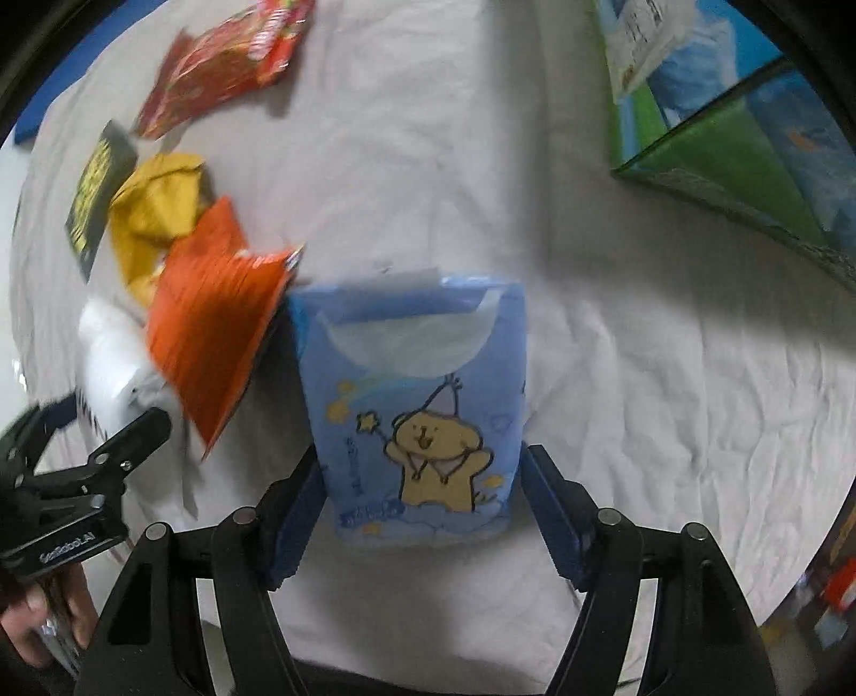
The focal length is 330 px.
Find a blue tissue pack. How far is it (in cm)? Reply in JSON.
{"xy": [414, 368], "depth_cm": 8.5}
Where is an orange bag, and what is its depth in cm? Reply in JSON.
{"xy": [218, 295], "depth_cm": 9.9}
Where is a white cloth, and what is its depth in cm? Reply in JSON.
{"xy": [426, 134], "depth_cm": 9.5}
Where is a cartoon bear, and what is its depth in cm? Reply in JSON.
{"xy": [438, 450], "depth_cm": 9.2}
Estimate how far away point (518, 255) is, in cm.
10.2
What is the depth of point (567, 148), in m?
0.090
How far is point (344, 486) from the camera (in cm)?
9.4
